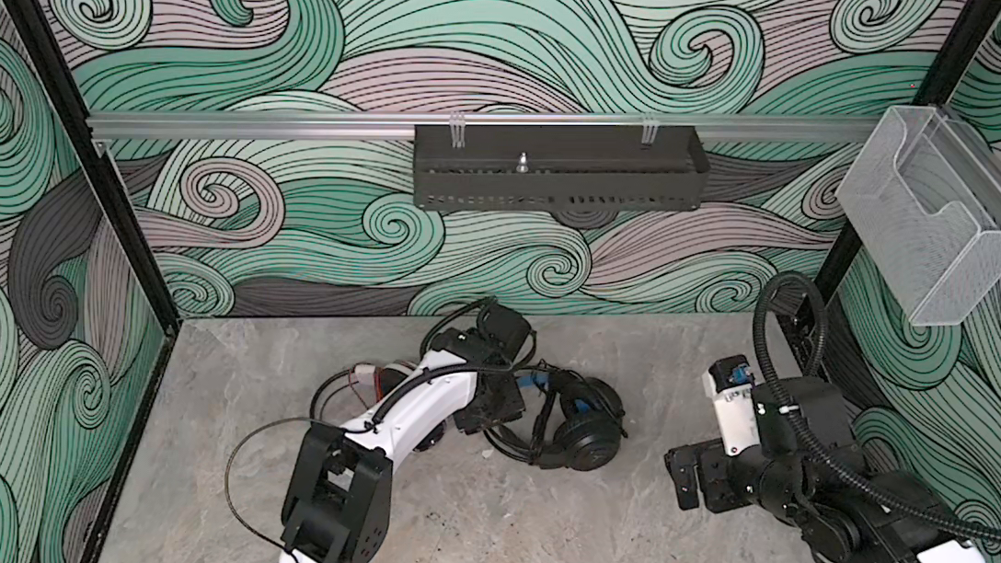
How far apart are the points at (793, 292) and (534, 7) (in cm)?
73.3
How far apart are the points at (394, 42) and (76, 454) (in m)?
0.75
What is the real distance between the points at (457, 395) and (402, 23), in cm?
51.9
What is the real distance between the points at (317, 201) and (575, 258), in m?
0.46
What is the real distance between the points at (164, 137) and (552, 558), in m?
0.85
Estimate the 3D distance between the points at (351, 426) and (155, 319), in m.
0.76
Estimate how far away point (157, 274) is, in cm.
120.4
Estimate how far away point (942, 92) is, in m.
0.93
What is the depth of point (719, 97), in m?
0.97
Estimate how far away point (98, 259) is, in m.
1.06
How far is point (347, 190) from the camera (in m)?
1.10
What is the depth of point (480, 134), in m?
0.97
